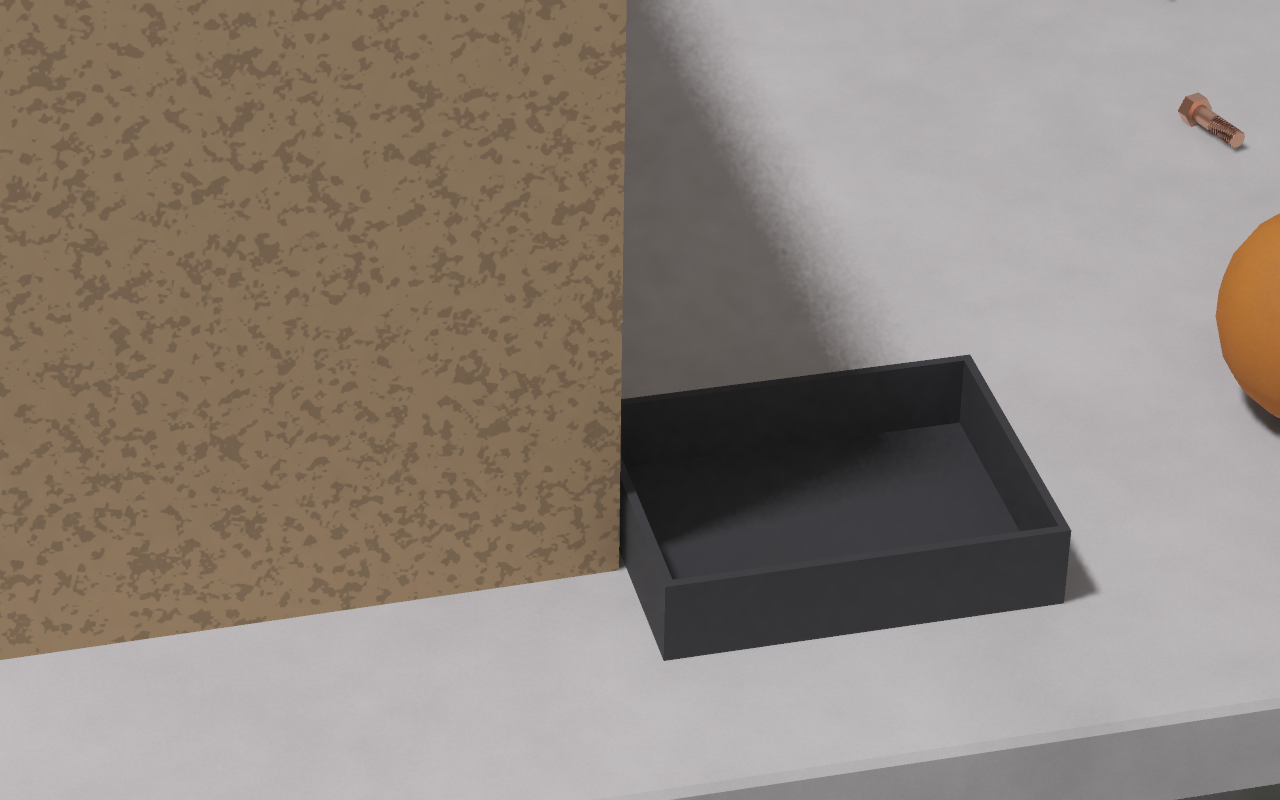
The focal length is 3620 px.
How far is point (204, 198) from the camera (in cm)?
88.3
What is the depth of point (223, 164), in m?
0.88
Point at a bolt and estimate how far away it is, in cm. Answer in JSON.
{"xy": [1204, 116], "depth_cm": 117.5}
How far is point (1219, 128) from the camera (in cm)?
116.9
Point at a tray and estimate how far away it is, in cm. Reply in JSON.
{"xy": [831, 508], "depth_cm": 100.1}
